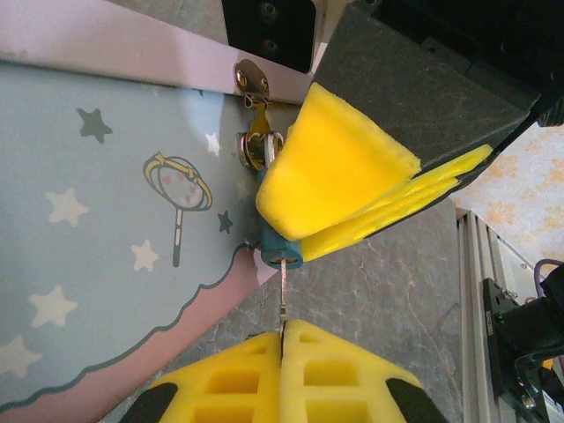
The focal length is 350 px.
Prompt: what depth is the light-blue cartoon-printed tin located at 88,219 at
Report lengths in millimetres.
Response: 64 millimetres

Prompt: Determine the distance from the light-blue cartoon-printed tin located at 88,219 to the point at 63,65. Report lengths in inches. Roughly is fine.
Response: 1 inch

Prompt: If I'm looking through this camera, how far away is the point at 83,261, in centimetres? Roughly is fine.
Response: 6 centimetres

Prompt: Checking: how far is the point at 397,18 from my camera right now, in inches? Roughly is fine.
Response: 4 inches

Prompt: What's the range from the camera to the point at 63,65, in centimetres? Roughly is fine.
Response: 6 centimetres

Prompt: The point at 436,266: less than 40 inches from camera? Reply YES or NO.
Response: YES

